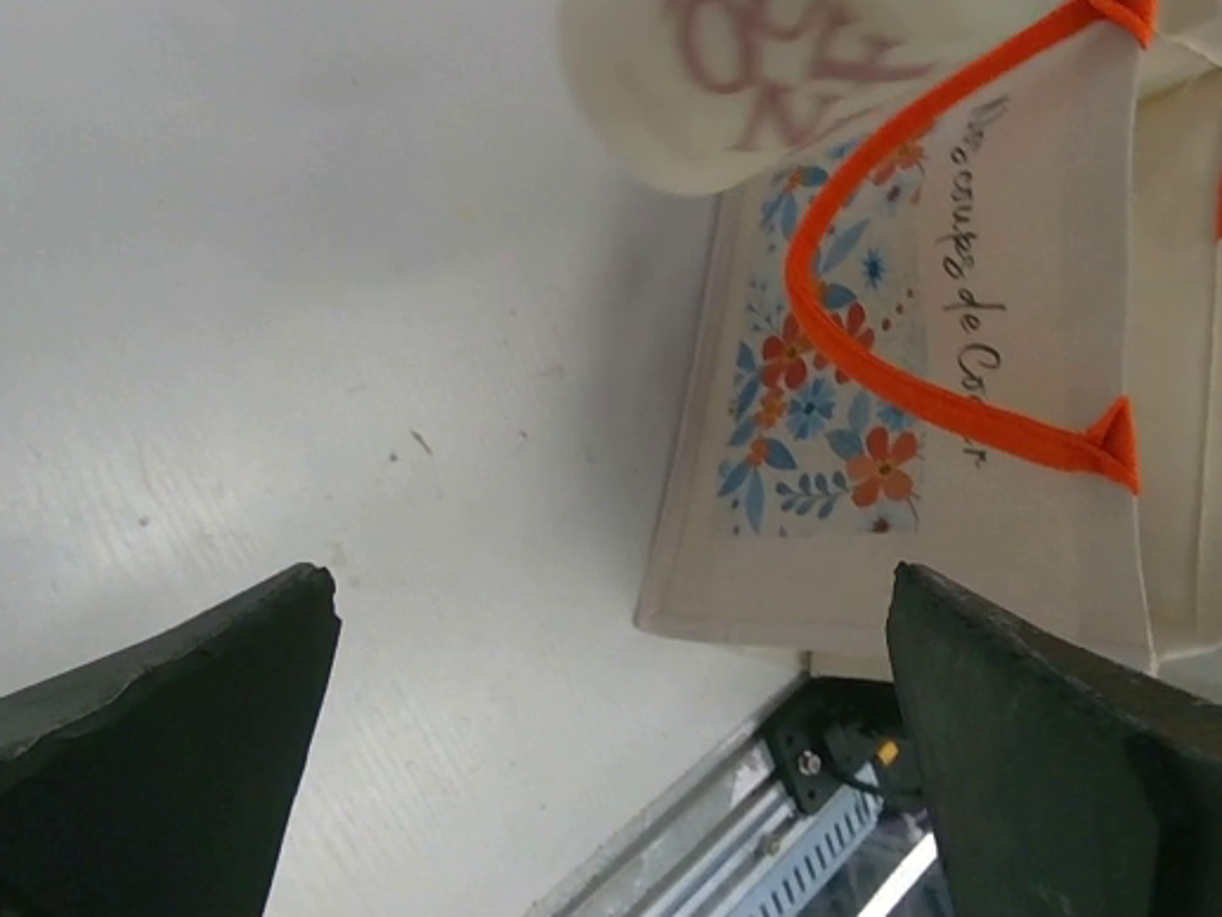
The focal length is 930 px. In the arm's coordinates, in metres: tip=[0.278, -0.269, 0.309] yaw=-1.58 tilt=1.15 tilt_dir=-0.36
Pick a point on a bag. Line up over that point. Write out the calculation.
Bag: at (1071, 353)
Where the gripper would land: (195, 596)
Error right in the picture ≈ 0.256 m
Error up in the picture ≈ 0.094 m
Picture right, in the arm's axes = (cos(yaw), sin(yaw)) = (cos(-1.58), sin(-1.58)) = (-0.009, -1.000)
Picture up, in the arm's axes = (-sin(yaw), cos(yaw)) = (1.000, -0.009)
Move = error right × picture right + error up × picture up = 0.256 × (-0.009, -1.000) + 0.094 × (1.000, -0.009) = (0.092, -0.257) m
New position = tip + move = (0.278, -0.269) + (0.092, -0.257) = (0.370, -0.526) m
Distance to move = √(0.092² + (-0.257)²) = 0.273 m
Lined up already (within 0.02 m)? 0.273 ≥ 0.02, so no
